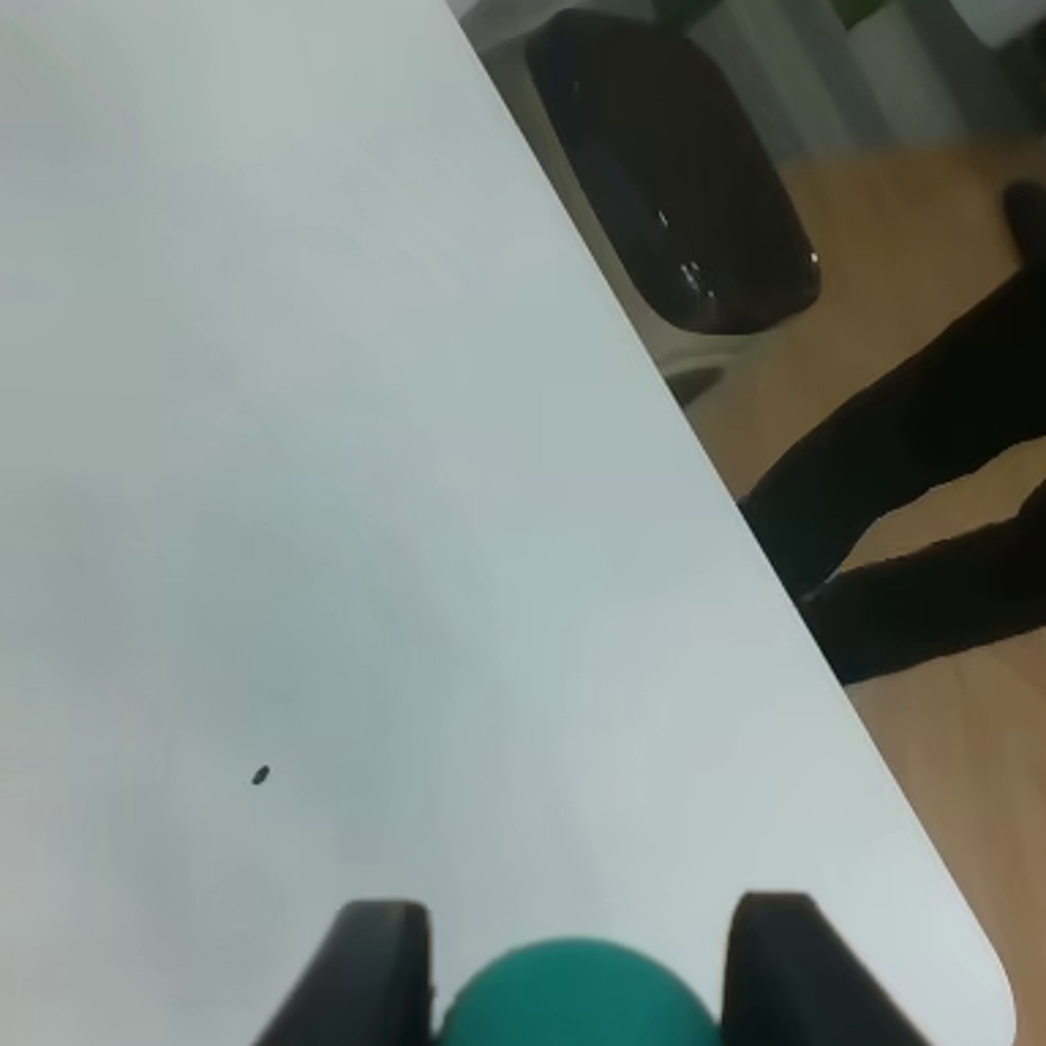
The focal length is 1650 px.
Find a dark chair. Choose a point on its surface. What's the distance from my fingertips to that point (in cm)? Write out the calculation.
Where the fingertips would meet: at (575, 1017), depth ≈ 12.4 cm
Dark chair: at (679, 181), depth ≈ 143.1 cm
Forward = object depth - fingertip depth = 143.1 - 12.4 = 130.7 cm
Right of the fingertips ≈ 12.6 cm
Down from the fingertips ≈ -40.5 cm
Distance = sqrt(forward^2 + right^2 + down^2) = sqrt(130.7^2 + 12.6^2 + (-40.5)^2) = 137.4 cm
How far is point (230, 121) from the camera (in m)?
0.539
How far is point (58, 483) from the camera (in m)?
0.421
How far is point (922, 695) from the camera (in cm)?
259.9
